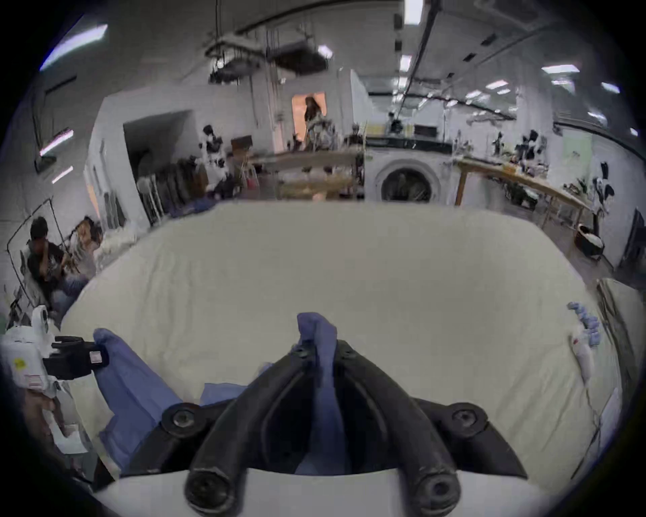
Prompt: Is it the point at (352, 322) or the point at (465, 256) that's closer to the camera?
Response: the point at (352, 322)

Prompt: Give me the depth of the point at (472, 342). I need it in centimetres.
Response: 23.7cm

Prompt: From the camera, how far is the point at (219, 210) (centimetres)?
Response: 102.0cm

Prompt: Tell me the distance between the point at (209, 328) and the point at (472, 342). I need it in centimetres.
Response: 49.0cm

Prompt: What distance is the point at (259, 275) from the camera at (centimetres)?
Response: 45.9cm

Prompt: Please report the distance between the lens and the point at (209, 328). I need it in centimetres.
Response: 32.7cm

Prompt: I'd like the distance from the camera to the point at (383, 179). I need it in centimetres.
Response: 115.0cm

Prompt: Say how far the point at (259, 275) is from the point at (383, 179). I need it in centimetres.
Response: 104.7cm

